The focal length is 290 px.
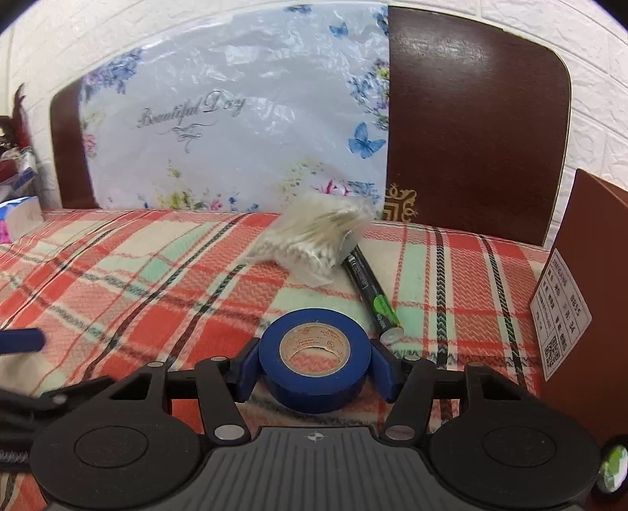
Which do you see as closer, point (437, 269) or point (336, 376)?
point (336, 376)

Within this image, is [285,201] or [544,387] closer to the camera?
[544,387]

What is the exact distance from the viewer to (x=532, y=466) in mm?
37

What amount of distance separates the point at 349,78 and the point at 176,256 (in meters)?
0.235

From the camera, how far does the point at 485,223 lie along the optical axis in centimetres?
28.0

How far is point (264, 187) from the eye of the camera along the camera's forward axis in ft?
1.047

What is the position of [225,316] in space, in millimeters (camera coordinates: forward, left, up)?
(175, 58, -23)

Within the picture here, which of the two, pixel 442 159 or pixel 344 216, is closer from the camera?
pixel 344 216

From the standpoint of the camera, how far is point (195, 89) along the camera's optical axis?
267 mm

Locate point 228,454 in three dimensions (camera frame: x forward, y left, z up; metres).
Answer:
(0.049, 0.018, -0.035)

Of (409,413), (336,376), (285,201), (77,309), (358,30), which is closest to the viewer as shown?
(409,413)

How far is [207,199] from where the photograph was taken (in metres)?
0.345

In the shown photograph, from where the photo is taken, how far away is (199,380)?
8.0cm

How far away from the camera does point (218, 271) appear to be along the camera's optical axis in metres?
0.212

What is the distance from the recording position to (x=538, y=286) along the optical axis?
6.20 inches

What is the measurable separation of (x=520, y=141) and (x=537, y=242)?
0.120 m

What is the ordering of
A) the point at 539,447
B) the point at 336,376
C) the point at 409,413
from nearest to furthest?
the point at 539,447
the point at 409,413
the point at 336,376

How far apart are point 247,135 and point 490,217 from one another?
282mm

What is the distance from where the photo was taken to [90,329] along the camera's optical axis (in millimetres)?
155

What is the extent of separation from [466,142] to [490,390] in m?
0.260

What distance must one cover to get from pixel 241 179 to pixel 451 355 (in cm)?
28.6

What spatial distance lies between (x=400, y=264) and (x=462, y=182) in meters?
0.131

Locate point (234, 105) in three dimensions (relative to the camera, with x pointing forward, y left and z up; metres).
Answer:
(0.273, 0.094, 0.192)
